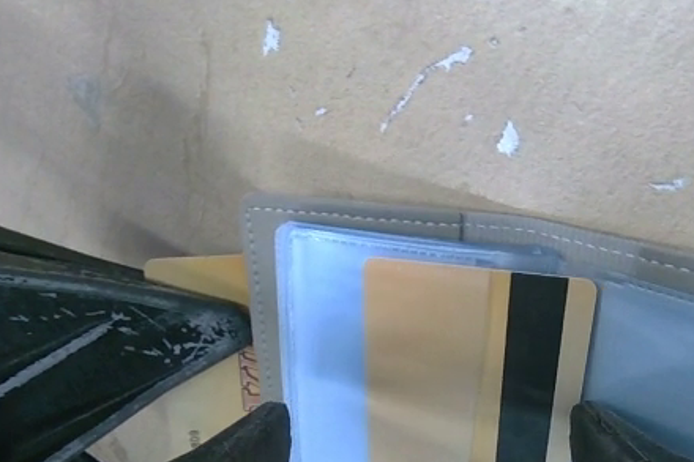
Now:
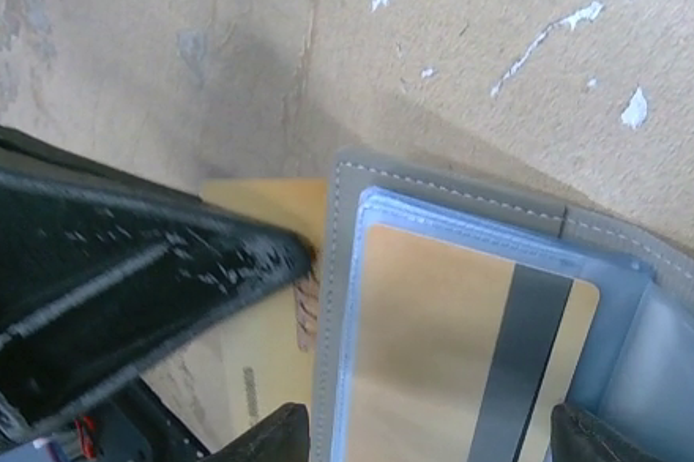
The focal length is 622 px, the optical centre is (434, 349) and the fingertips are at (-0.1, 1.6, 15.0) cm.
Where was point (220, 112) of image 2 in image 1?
[119, 154]
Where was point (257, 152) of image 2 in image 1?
[161, 191]
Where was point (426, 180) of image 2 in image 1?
[331, 211]
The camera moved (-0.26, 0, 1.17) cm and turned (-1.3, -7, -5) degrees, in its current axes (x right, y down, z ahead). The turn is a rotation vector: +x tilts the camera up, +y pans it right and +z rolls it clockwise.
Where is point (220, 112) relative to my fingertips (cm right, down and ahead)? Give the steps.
In image 1: (119, 154)
Lens distortion: too large to triangulate
Depth by eye: about 20.5 cm
Right of the camera: about -7.2 cm
Down from the camera: about -7.9 cm
Offset = (right, down, depth) - fingertips = (-7.2, -7.9, 20.5) - (-0.1, 1.6, 15.0) = (-7.1, -9.5, 5.5) cm
If I closed now, would that point be between the fingertips? no
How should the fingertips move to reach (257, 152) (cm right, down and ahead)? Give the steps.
In image 1: (161, 191)
Lens distortion: small, but the point shifts too little to triangulate reliably
Depth by eye: about 20.0 cm
Right of the camera = (x - centre x) * depth / focal length = (257 - 434) * 20.0 / 622 = -5.7 cm
Down from the camera = (y - centre y) * depth / focal length = (152 - 349) * 20.0 / 622 = -6.3 cm
Offset = (right, down, depth) - fingertips = (-5.7, -6.3, 20.0) - (-0.1, 1.6, 15.0) = (-5.6, -7.9, 5.0) cm
If I closed now, would that point be between the fingertips? no
